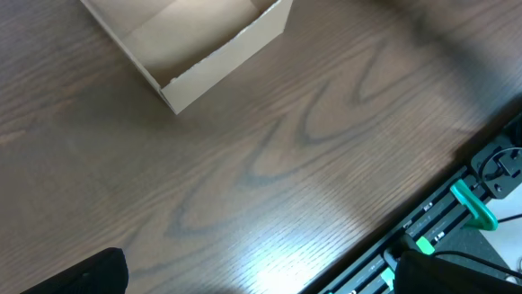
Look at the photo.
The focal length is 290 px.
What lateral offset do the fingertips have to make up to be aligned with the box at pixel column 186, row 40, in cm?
left 10.0 centimeters
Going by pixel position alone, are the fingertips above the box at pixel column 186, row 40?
no
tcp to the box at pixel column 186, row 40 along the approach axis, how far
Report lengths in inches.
14.3 inches
